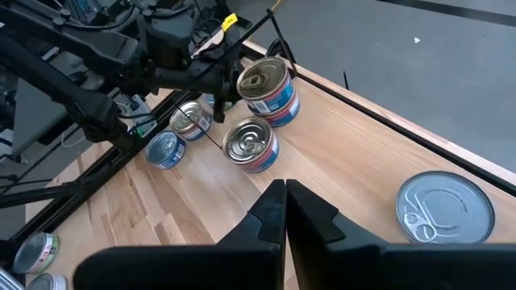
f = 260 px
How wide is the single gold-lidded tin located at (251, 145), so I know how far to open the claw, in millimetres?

78 millimetres

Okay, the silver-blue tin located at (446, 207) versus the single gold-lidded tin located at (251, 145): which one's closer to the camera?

the silver-blue tin

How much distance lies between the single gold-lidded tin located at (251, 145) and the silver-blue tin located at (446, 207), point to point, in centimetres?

25.7 centimetres

